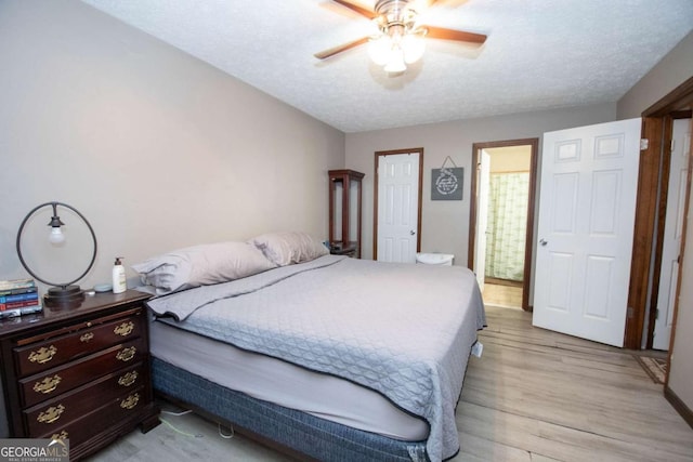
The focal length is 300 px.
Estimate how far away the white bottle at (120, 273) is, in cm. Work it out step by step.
Opposite edges: (118, 256), (119, 293)
Actual size ~ 21.8 cm
Apparent size = sqrt((119 - 118)**2 + (293 - 256)**2) = 37 px
Depth = focal length * actual size / apparent size = 300 * 21.8 / 37 = 176.8 cm
